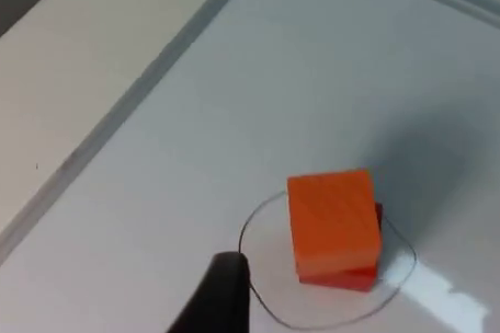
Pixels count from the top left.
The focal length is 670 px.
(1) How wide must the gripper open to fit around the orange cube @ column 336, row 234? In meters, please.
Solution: 0.048 m
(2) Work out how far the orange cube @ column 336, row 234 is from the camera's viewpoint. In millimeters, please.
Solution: 378 mm
